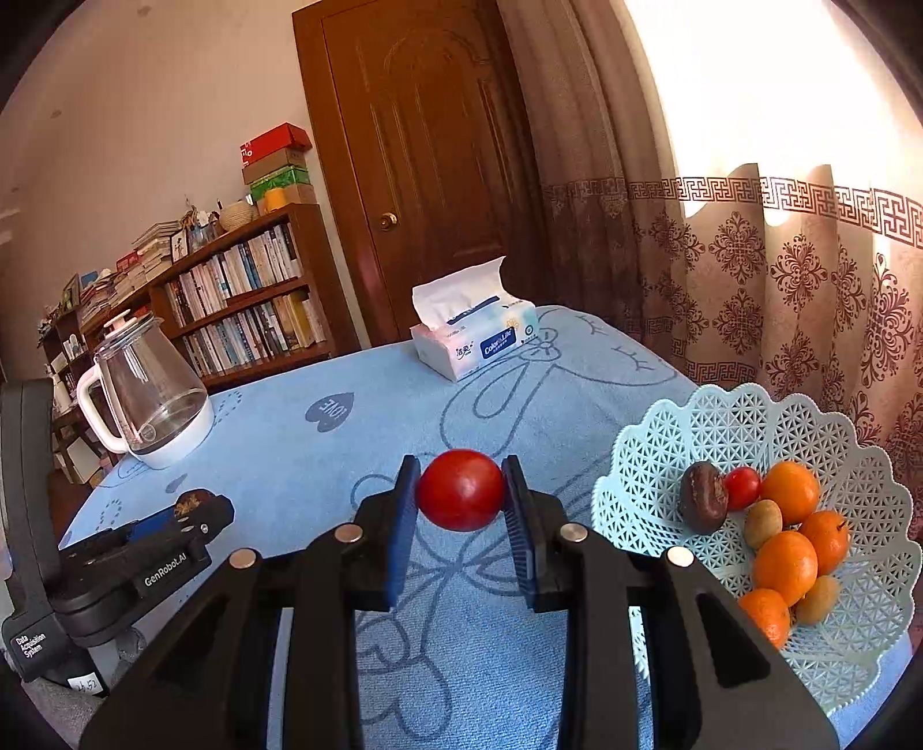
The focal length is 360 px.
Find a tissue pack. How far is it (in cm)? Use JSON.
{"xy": [472, 321], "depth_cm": 38.3}
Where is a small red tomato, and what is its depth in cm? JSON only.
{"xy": [742, 483], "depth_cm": 15.5}
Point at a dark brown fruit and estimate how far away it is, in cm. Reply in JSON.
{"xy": [703, 495], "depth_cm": 14.7}
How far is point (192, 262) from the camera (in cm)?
106.2
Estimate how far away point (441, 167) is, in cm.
116.0
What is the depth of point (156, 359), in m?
0.338
